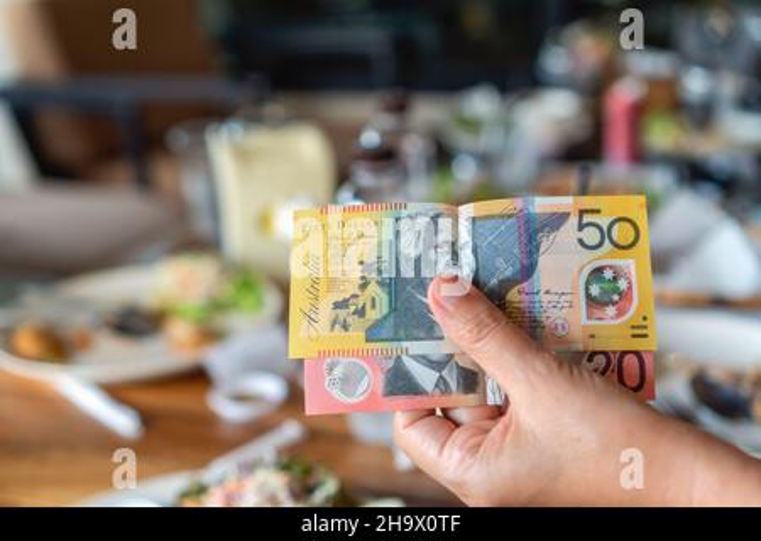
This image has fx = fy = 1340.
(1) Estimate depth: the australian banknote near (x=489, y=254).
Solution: 583 mm
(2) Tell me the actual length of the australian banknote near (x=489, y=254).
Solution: 156 mm
